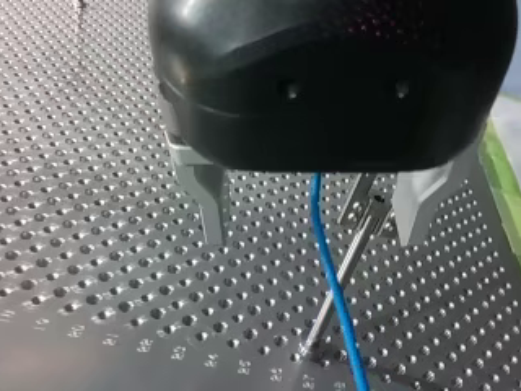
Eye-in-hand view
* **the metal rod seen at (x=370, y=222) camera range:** 9.8 inches.
